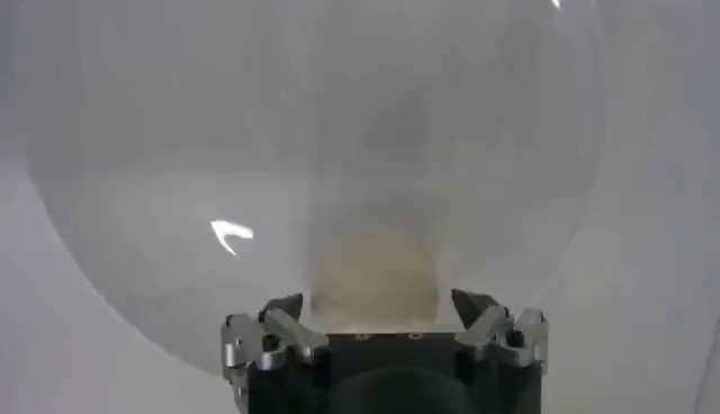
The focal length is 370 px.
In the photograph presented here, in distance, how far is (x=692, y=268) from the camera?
0.891 ft

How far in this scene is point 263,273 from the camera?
0.735 ft

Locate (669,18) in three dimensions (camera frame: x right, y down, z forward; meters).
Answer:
(0.192, -0.121, 0.227)

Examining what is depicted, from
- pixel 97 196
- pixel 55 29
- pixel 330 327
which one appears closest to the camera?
pixel 55 29

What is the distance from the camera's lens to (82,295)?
0.704 ft

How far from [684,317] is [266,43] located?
0.358m

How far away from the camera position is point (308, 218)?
221mm

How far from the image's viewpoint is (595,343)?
275mm

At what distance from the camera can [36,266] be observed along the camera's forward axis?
0.208m

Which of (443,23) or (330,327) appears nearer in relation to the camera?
(443,23)

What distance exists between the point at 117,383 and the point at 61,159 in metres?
0.141

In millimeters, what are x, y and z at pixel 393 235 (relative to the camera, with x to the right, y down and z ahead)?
(19, 15, 230)

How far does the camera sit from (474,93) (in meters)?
0.216

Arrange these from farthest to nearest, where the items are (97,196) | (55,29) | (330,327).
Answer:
(330,327) → (97,196) → (55,29)

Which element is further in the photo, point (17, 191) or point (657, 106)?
point (657, 106)

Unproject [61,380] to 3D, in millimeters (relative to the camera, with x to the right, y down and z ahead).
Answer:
(-185, 103, 223)

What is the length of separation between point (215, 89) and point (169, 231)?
8.4 cm

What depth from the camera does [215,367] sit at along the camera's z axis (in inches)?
8.98

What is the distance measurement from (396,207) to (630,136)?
0.541 ft

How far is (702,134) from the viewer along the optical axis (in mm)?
248

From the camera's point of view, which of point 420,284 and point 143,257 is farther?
point 420,284

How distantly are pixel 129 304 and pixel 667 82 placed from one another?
0.363m

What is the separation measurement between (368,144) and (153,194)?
124 mm
